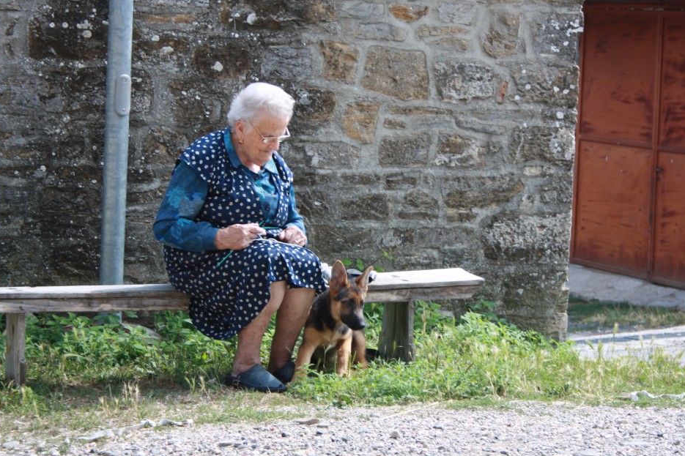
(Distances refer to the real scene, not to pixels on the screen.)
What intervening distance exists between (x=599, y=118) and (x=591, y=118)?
20 centimetres

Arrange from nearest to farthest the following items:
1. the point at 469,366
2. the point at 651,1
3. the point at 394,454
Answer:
the point at 394,454 → the point at 469,366 → the point at 651,1

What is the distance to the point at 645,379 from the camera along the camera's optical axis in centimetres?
974

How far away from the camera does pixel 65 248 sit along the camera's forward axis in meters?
10.5

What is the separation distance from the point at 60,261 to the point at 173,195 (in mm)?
2169

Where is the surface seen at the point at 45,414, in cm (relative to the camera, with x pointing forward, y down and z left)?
(776, 76, 120)

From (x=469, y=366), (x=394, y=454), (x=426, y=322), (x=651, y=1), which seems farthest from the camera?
(x=651, y=1)

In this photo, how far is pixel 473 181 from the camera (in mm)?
11471

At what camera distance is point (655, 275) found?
18.4 m

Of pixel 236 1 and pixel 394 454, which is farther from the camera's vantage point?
pixel 236 1

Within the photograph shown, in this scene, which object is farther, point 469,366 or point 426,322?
point 426,322

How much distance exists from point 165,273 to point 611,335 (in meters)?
4.33

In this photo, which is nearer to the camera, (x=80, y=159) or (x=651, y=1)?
(x=80, y=159)

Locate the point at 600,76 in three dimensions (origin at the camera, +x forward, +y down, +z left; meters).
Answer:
(19.46, -1.54, -2.63)

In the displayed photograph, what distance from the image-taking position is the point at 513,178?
11548 millimetres

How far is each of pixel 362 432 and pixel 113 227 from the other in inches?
109

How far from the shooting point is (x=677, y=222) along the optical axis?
18.0 metres

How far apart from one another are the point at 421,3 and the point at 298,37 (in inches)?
31.4

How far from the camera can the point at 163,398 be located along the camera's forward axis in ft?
27.6

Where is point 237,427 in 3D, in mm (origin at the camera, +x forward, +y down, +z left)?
(7541, 785, 413)

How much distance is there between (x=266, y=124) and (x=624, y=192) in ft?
35.8

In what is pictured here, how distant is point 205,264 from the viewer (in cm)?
859

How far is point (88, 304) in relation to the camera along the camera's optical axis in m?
8.61
